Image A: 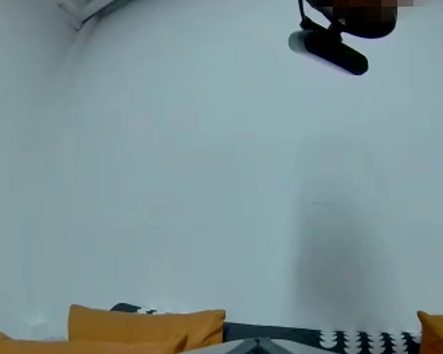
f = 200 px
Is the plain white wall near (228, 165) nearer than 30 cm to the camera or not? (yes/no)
No

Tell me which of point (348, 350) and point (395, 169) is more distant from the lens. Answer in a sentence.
Point (395, 169) lies farther out.

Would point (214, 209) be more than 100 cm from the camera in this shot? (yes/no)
No

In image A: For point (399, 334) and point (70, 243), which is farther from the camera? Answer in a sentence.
Point (70, 243) is deeper.

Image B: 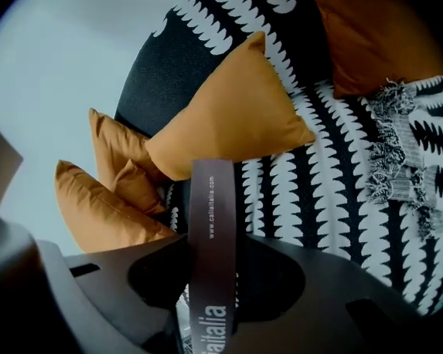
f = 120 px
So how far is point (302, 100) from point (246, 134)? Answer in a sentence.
They're about 17.4 cm apart.

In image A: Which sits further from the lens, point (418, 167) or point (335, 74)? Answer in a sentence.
Point (335, 74) is further.

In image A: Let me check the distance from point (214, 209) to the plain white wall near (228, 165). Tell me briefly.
roughly 15.1 cm

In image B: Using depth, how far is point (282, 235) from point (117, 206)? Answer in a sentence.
That's roughly 32.7 cm.

